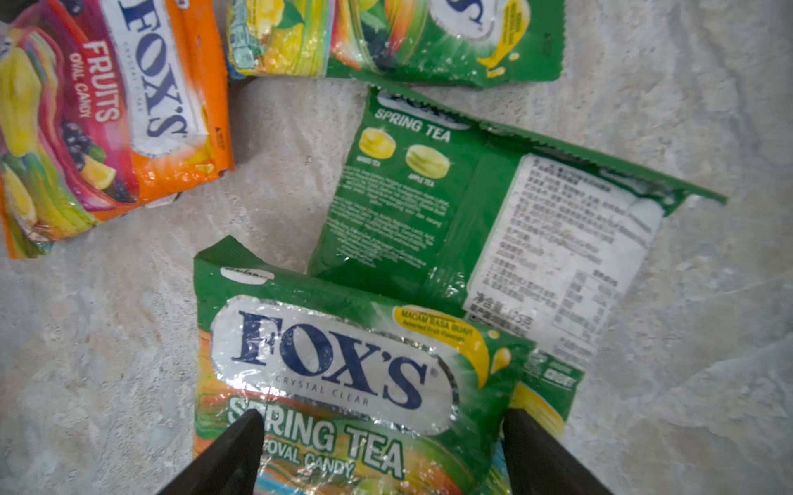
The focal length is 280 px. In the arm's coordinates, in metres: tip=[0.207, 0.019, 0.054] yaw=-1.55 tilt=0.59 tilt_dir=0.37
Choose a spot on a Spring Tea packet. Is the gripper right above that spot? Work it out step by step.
Spring Tea packet: at (343, 376)
Going straight down, the gripper lands at: (379, 425)
Error right in the picture ≈ -0.011 m
Error up in the picture ≈ 0.015 m
Picture right, in the arm's axes = (cos(yaw), sin(yaw)) = (cos(-1.55), sin(-1.55)) = (0.021, -1.000)
Picture up, in the arm's axes = (-sin(yaw), cos(yaw)) = (1.000, 0.021)
Move = error right × picture right + error up × picture up = -0.011 × (0.021, -1.000) + 0.015 × (1.000, 0.021) = (0.015, 0.011) m
Target = tip + move = (0.207, 0.019) + (0.015, 0.011) = (0.222, 0.030) m
Length of the move = √(0.015² + 0.011²) = 0.019 m
Lined up (within 0.02 m)? 0.019 < 0.02, so yes
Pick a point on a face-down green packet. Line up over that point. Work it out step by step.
Face-down green packet: at (471, 205)
Going straight down, the gripper lands at: (379, 425)
Error right in the picture ≈ 0.034 m
Error up in the picture ≈ 0.072 m
Picture right, in the arm's axes = (cos(yaw), sin(yaw)) = (cos(-1.55), sin(-1.55)) = (0.021, -1.000)
Picture up, in the arm's axes = (-sin(yaw), cos(yaw)) = (1.000, 0.021)
Move = error right × picture right + error up × picture up = 0.034 × (0.021, -1.000) + 0.072 × (1.000, 0.021) = (0.073, -0.032) m
Target = tip + move = (0.207, 0.019) + (0.073, -0.032) = (0.280, -0.013) m
Length of the move = √(0.073² + (-0.032)²) = 0.080 m
Lined up already (within 0.02 m)? 0.080 ≥ 0.02, so no
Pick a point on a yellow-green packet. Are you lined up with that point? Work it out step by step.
Yellow-green packet: at (387, 38)
Going straight down, the gripper lands at: (379, 425)
Error right in the picture ≈ -0.001 m
Error up in the picture ≈ 0.148 m
Picture right, in the arm's axes = (cos(yaw), sin(yaw)) = (cos(-1.55), sin(-1.55)) = (0.021, -1.000)
Picture up, in the arm's axes = (-sin(yaw), cos(yaw)) = (1.000, 0.021)
Move = error right × picture right + error up × picture up = -0.001 × (0.021, -1.000) + 0.148 × (1.000, 0.021) = (0.148, 0.004) m
Target = tip + move = (0.207, 0.019) + (0.148, 0.004) = (0.355, 0.023) m
Length of the move = √(0.148² + 0.004²) = 0.148 m
Lined up (within 0.02 m)? 0.148 ≥ 0.02, so no
